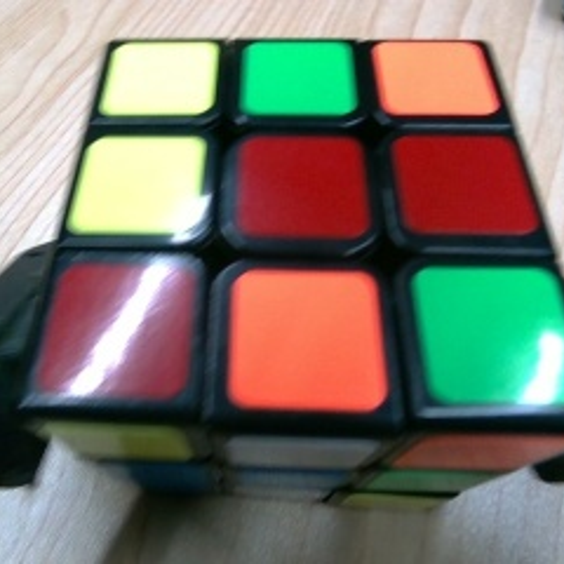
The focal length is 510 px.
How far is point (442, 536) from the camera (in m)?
0.09
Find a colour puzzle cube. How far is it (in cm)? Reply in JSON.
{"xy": [306, 337], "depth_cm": 5.8}
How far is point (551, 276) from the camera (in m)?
0.06
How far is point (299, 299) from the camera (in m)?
0.06
